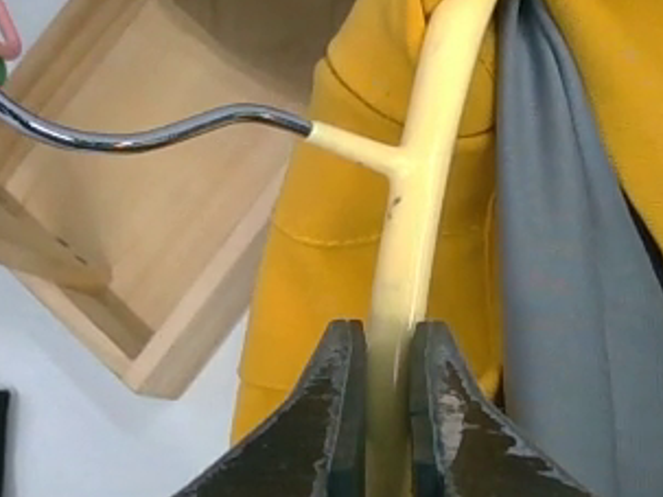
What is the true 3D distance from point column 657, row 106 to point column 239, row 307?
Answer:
447 millimetres.
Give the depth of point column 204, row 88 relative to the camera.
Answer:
670 millimetres.
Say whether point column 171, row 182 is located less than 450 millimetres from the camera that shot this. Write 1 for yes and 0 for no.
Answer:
0
